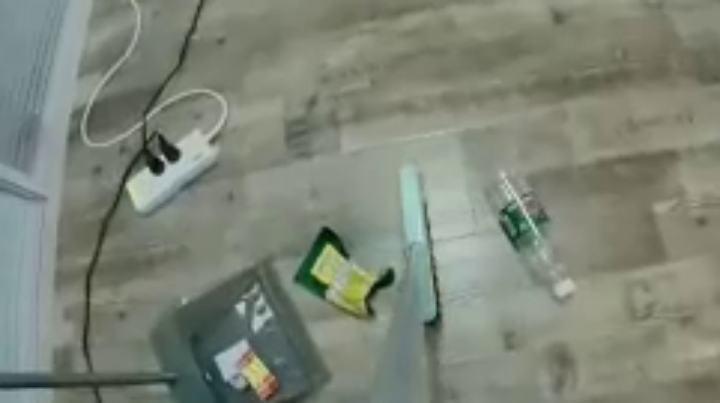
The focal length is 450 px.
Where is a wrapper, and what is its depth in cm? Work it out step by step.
Pixel: (339, 273)
Opposite edges: (308, 253), (376, 298)
Apparent span = √((376 − 308)² + (298 − 253)²) = 82 px
True span ≈ 15.2 cm
Distance = focal length × true span ÷ apparent span = 450 × 15.2 ÷ 82 = 83.4 cm
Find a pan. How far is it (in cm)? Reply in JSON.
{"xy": [240, 353], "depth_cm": 79.5}
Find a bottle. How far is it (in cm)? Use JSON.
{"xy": [536, 237], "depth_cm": 74.4}
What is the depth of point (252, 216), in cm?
88.6
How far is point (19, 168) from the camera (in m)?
0.901
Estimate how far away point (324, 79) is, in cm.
94.0
